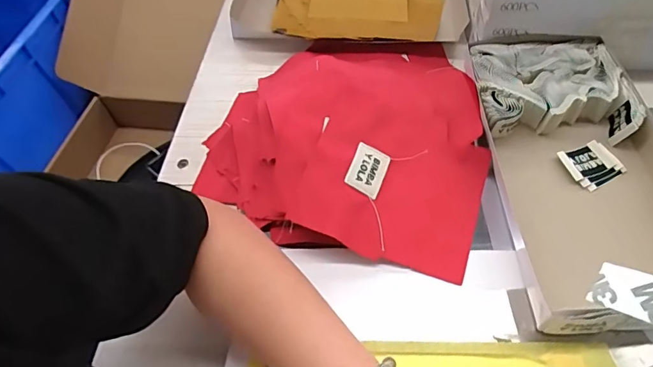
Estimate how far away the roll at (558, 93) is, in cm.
48.5
